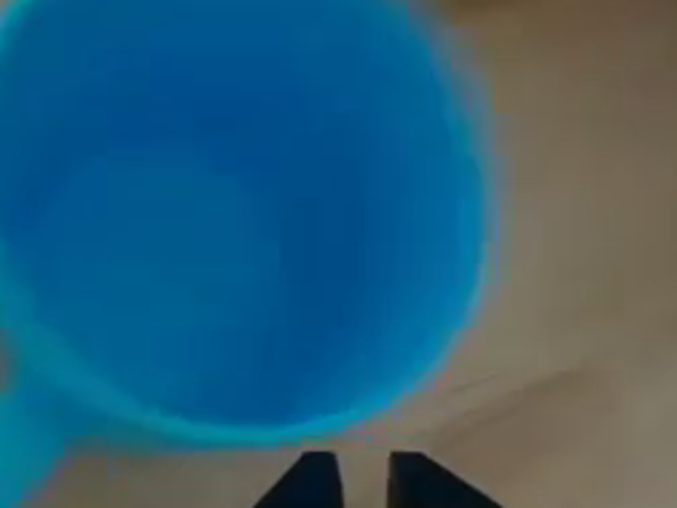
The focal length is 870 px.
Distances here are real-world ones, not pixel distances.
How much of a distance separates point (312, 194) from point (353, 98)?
27mm

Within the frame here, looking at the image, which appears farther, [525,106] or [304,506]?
[525,106]

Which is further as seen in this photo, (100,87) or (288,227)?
(288,227)

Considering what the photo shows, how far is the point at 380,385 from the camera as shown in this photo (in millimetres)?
143

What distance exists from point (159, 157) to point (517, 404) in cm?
12.9

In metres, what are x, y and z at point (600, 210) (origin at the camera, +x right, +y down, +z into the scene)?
(0.084, -0.013, 0.288)

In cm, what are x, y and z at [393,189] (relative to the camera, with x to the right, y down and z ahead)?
(1.0, -1.2, 17.5)

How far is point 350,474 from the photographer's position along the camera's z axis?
234 mm

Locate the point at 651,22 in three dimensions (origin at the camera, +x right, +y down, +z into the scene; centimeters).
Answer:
(10.7, -7.9, 31.6)

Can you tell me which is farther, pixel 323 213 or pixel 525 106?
pixel 525 106

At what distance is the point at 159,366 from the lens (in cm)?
19.2

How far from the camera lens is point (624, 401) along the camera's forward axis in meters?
0.28

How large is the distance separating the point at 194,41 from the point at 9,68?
0.04 metres

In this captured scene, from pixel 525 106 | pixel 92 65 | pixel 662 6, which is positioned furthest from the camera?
pixel 662 6

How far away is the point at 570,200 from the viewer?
284mm

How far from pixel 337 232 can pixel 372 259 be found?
0.53 inches

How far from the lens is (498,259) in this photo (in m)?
0.27

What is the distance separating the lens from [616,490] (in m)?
0.27

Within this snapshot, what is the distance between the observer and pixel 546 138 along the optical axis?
28.7cm

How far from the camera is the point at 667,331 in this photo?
287 mm

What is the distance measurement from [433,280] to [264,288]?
2.17 inches

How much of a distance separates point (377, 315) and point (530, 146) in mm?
131

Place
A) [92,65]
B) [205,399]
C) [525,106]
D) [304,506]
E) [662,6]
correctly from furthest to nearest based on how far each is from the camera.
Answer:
1. [662,6]
2. [525,106]
3. [205,399]
4. [92,65]
5. [304,506]
